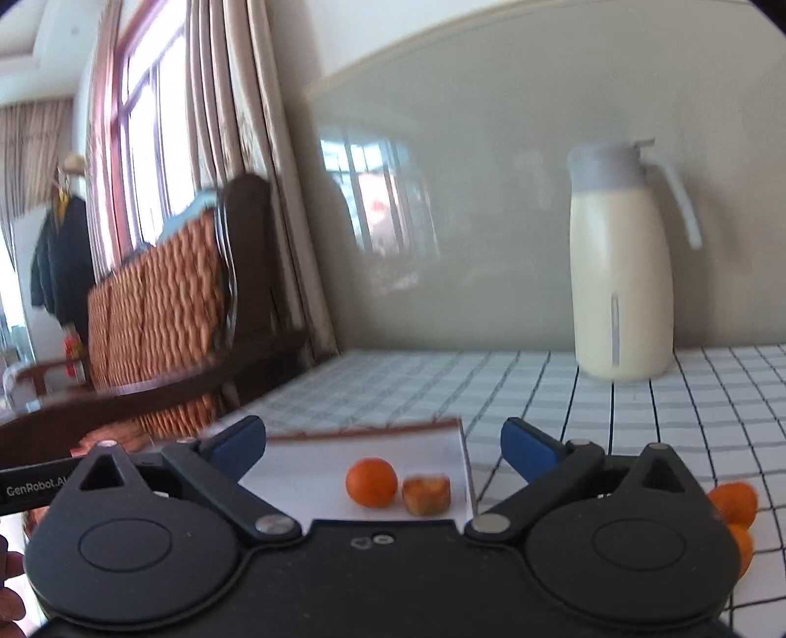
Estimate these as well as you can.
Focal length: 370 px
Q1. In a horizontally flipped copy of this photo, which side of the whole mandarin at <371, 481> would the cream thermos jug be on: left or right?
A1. left

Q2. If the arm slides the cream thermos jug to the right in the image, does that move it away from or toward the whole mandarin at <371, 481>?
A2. away from

